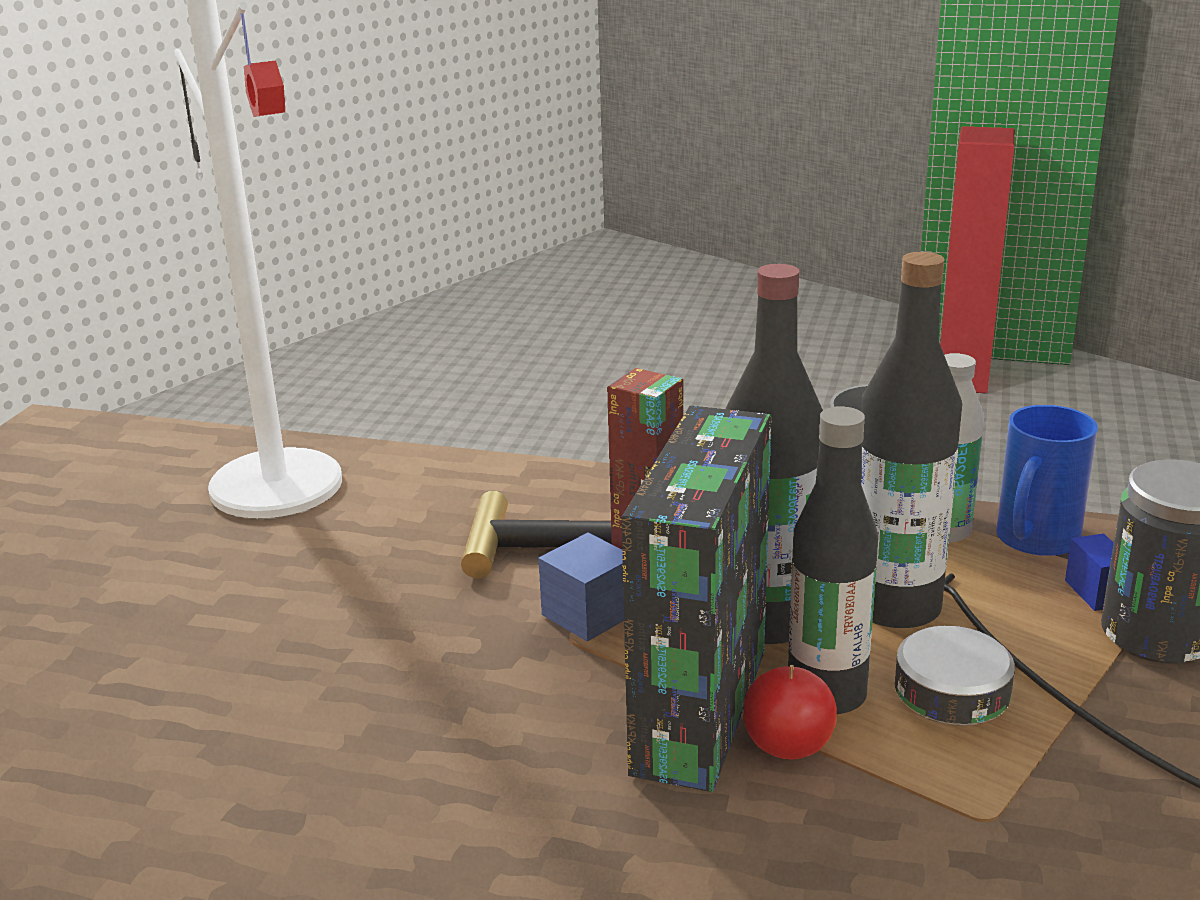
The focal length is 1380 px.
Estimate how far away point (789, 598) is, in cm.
108.4
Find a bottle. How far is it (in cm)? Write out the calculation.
Pixel: (835, 566)
Opposite edges: (792, 558), (876, 561)
Span in pixels = sqrt((876 - 792)**2 + (561 - 558)**2) = 84 px
Actual span ~ 5.9 cm
Distance from the camera = focal length * actual span / span in pixels = 1380 * 5.9 / 84 = 96.9 cm
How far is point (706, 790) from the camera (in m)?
0.95
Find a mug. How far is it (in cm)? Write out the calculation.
Pixel: (1045, 478)
Opposite edges: (1034, 554), (1056, 406)
Span in pixels = sqrt((1056 - 1034)**2 + (554 - 406)**2) = 150 px
Actual span ~ 13.3 cm
Distance from the camera = focal length * actual span / span in pixels = 1380 * 13.3 / 150 = 122.4 cm
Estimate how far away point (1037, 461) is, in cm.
116.1
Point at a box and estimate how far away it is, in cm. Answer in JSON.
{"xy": [695, 594], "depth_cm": 87.9}
